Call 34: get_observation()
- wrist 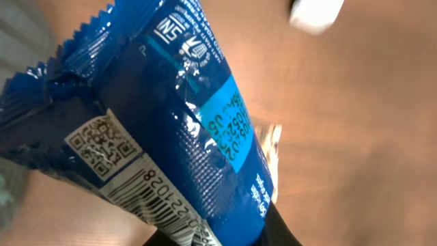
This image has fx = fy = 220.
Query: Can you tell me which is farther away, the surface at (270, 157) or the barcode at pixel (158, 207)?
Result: The surface at (270, 157) sits farther back.
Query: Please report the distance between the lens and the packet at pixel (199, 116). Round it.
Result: Depth: 2 in.
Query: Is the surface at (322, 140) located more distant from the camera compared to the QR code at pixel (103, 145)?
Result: yes
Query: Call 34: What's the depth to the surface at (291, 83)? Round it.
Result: Somewhere near 20 in.
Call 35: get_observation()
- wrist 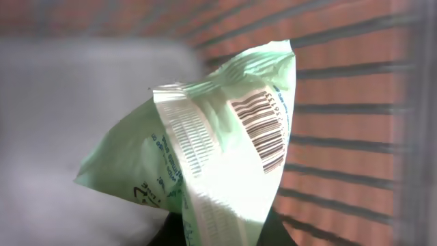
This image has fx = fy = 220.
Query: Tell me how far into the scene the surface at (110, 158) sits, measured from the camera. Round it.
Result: Maybe 3 in.
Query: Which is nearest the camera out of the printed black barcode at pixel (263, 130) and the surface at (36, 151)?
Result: The printed black barcode at pixel (263, 130), by the look of it.
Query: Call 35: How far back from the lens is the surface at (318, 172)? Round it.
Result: It's 10 in away.
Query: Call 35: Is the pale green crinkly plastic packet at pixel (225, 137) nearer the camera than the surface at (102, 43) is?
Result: yes
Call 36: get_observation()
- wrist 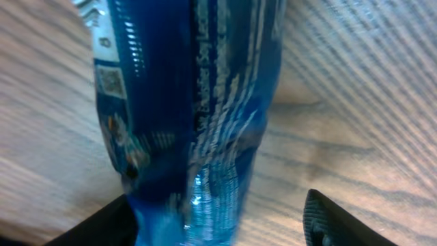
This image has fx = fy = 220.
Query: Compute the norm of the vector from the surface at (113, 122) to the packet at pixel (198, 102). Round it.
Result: Just about 1 in.
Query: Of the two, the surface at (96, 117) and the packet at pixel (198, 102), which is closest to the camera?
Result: The nearer one is the packet at pixel (198, 102).
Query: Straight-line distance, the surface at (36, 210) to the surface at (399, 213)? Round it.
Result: Around 8 in, point to point.
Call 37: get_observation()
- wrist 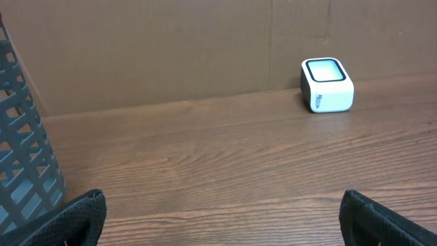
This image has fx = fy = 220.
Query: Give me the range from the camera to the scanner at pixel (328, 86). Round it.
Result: Roughly 18 in from the viewpoint.
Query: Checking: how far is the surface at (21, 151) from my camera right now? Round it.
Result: Roughly 9 in.
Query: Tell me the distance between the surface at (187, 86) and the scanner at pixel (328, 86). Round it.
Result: Somewhere around 14 in.
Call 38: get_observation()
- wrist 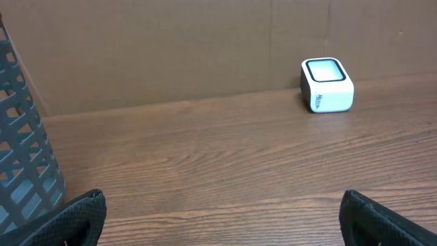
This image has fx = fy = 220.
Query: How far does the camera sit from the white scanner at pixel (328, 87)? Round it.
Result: The camera is 18 in from the white scanner at pixel (328, 87).
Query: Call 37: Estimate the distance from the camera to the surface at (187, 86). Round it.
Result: Roughly 24 in.
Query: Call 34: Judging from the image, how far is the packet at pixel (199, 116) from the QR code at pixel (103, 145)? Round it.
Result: Approximately 1 in.
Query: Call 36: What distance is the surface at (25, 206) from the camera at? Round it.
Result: It's 5 in away.
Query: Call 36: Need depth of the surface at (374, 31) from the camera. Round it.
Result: 3 in from the camera.
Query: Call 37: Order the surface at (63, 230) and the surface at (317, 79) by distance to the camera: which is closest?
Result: The surface at (63, 230) sits closer.
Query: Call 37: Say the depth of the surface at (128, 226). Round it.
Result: I'd say 11 in.
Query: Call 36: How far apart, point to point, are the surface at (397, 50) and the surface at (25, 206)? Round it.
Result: Just about 8 in.
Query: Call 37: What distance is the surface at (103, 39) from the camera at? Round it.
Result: I'd say 21 in.
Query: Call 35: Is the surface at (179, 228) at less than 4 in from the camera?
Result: yes
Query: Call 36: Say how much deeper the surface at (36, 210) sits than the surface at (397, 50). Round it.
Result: About 3 in further away.
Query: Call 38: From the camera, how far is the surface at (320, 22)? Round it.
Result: It's roughly 22 in from the lens.
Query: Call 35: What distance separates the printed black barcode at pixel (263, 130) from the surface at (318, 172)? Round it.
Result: I'd say 8 in.
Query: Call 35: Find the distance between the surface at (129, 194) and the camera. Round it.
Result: Approximately 3 in.
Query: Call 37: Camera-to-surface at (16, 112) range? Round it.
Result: The surface at (16, 112) sits about 9 in away.
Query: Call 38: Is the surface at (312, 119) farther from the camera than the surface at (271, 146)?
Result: yes
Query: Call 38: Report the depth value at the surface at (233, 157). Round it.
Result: Estimated at 15 in.
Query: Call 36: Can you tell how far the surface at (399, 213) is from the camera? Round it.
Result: Roughly 4 in.
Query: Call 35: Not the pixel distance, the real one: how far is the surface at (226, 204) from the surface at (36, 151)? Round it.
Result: Somewhere around 9 in.
